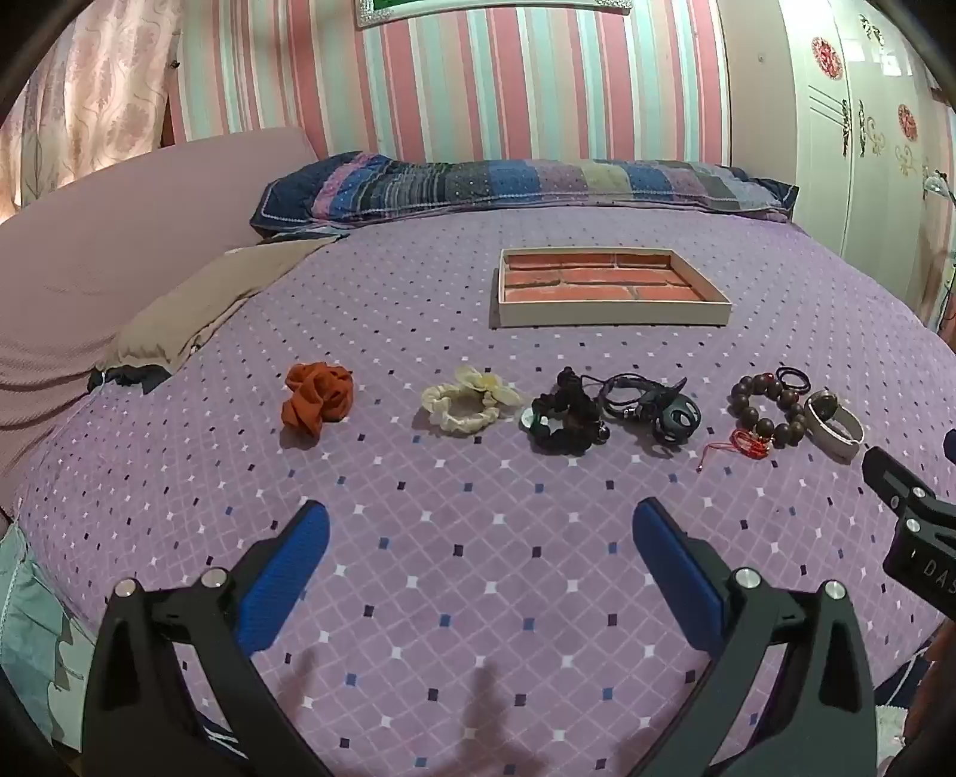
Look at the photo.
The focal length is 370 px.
1. To push the tan cloth seen at x=180, y=322 aside, should the gripper travel along the left or right part of the frame?
Left.
2. Explaining to a person looking back at the camera: is the orange scrunchie seen at x=320, y=387 on their left or right relative to the cream scrunchie seen at x=486, y=387?
Right.
3. Sweeping sideways from the photo's centre, which direction gets you to the edge without ever passing the tan cloth seen at x=180, y=322, right or left?
Right.
